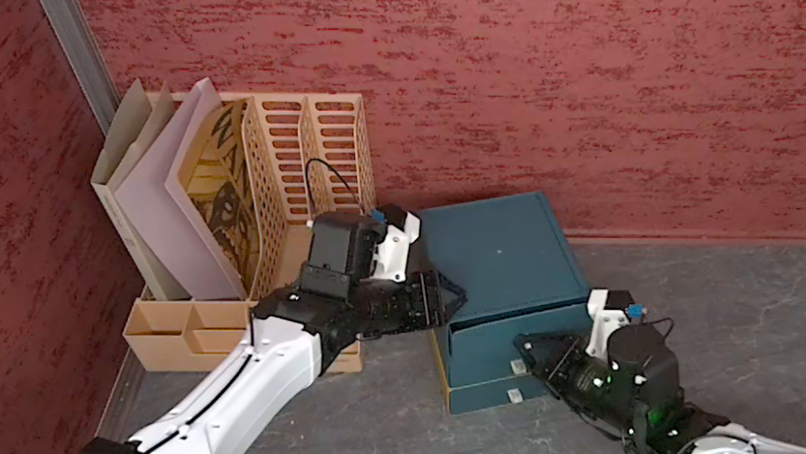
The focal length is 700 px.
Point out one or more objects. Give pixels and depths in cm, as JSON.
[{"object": "beige cardboard folder", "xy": [138, 117], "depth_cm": 97.8}, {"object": "yellow illustrated book", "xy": [218, 178], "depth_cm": 100.6}, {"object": "lilac folder", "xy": [177, 260], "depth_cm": 97.7}]
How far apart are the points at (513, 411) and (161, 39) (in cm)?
72.2
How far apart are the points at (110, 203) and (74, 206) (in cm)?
13.0
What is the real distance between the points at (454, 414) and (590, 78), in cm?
52.7
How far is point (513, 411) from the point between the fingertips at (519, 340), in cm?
17.8
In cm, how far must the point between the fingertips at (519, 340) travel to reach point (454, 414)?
19.3
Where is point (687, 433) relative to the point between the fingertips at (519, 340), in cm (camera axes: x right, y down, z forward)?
15.1, 8.1, -19.4
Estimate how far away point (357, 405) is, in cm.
102.5
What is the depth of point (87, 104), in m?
1.018
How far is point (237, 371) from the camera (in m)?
0.557
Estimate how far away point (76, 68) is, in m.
0.977
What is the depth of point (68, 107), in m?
0.972
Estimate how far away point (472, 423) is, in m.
1.003
